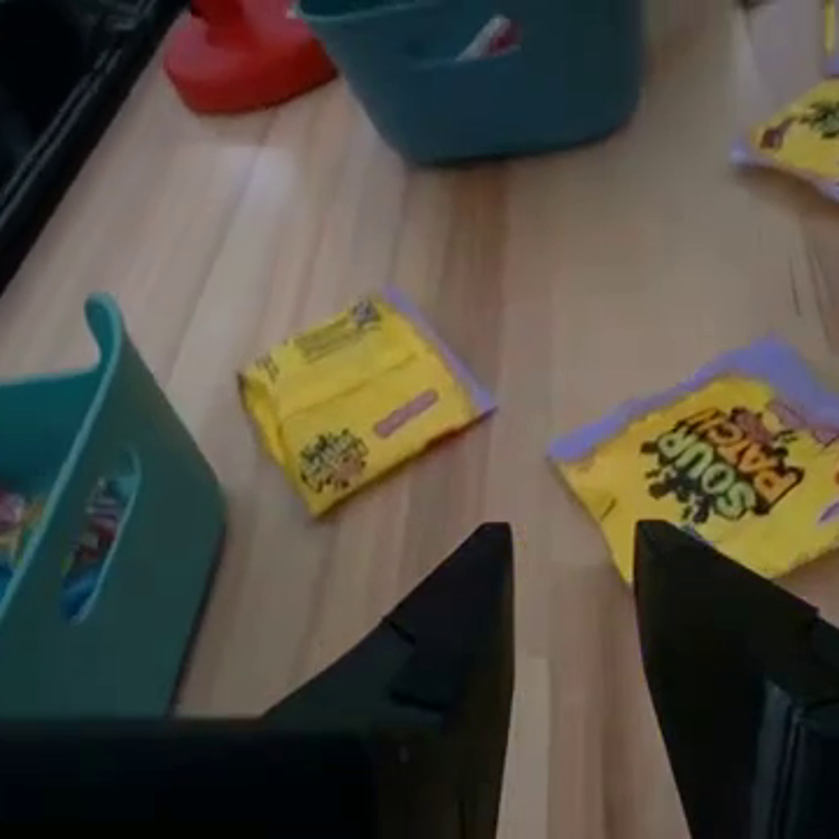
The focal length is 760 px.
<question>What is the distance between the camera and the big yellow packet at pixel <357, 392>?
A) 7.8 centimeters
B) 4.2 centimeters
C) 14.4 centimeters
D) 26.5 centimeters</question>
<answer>D) 26.5 centimeters</answer>
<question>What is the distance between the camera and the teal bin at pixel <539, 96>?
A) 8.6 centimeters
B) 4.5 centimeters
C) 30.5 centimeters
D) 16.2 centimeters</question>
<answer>C) 30.5 centimeters</answer>
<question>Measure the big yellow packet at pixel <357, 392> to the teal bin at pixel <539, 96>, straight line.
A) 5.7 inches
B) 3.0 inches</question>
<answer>A) 5.7 inches</answer>
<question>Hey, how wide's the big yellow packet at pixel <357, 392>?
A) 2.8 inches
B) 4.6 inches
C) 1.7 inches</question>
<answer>A) 2.8 inches</answer>
